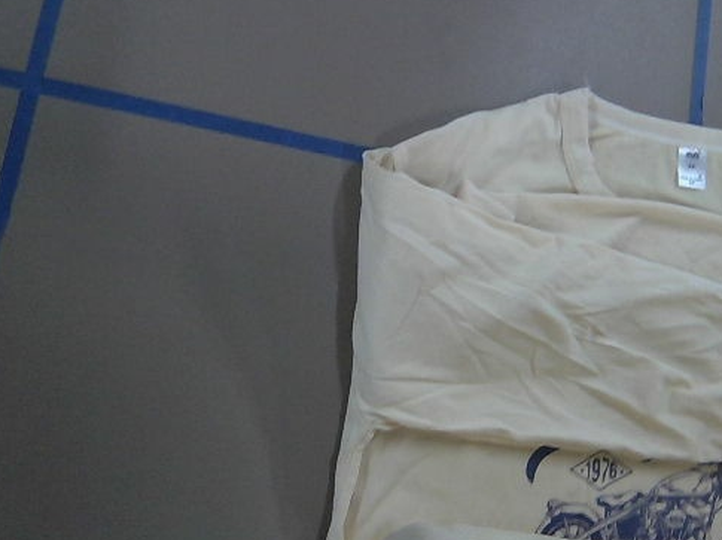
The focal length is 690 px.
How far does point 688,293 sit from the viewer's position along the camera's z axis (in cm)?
43.2

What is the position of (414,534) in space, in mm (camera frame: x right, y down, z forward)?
(18, 87, 230)

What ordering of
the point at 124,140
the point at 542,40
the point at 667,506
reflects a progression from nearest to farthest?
the point at 124,140
the point at 667,506
the point at 542,40

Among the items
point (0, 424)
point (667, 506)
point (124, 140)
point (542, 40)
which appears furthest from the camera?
point (542, 40)

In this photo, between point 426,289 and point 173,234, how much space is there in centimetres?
14.7

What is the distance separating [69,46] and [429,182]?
0.730ft

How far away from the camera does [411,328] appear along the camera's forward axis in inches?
15.67

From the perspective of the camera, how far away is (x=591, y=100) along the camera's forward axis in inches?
17.85

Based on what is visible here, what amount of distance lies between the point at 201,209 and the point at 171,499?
0.160m

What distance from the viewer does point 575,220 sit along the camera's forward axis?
1.419ft

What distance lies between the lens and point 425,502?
1.294 feet

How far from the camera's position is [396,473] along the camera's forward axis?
15.54 inches

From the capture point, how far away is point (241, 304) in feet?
1.296

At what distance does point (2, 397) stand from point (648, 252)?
15.23 inches

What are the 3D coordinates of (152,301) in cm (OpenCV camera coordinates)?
(-11.5, 1.7, 38.5)

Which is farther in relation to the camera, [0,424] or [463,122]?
[463,122]

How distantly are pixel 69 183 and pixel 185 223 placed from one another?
0.066m

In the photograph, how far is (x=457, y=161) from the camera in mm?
428

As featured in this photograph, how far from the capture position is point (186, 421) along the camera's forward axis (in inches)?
15.05

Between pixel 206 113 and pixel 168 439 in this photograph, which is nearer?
pixel 168 439

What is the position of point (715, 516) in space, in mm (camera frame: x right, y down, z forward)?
(219, 153, 426)

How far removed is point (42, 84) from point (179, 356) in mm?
171
